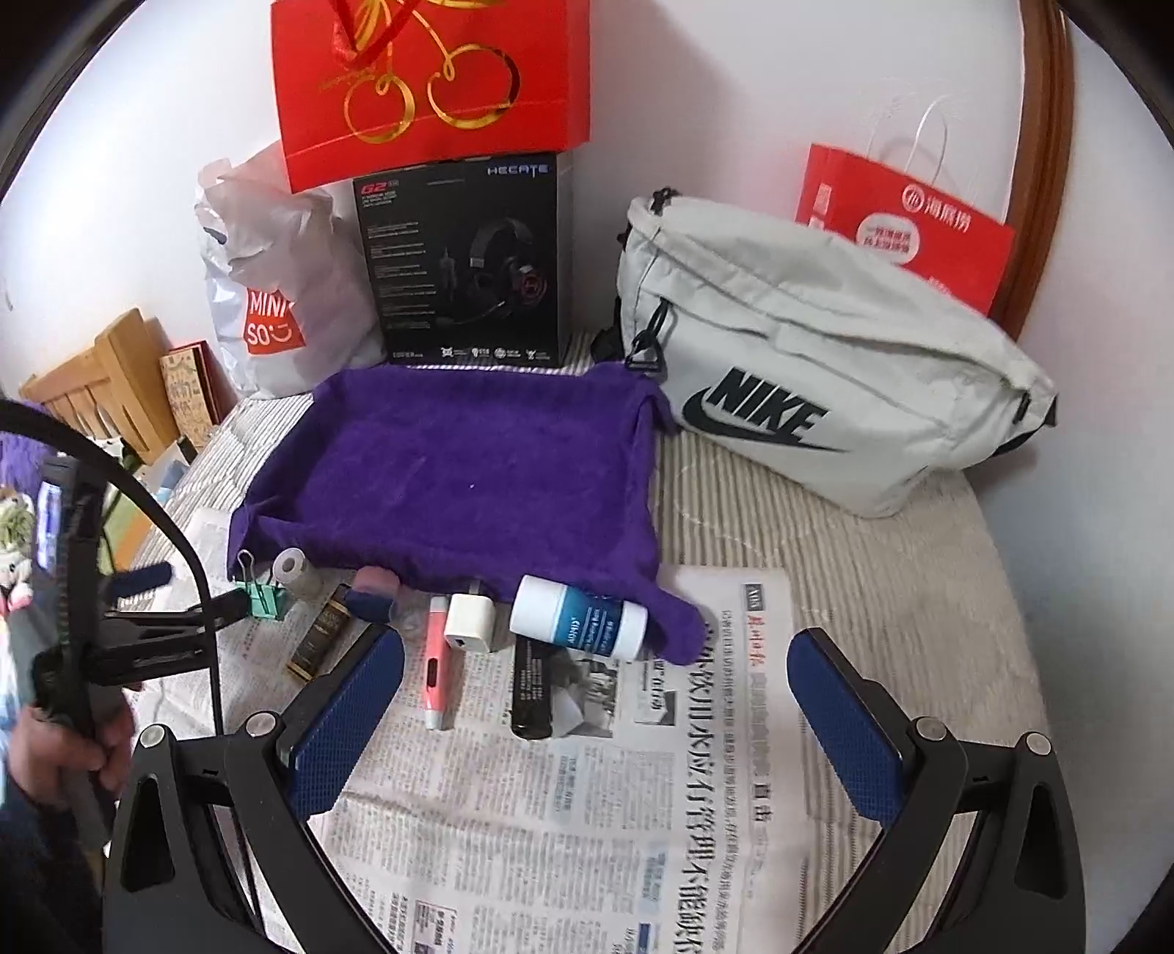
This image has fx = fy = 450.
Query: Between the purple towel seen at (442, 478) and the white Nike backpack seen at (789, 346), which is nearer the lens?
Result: the white Nike backpack
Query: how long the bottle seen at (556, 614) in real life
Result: 7.5 cm
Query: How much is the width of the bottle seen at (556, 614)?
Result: 3.3 cm
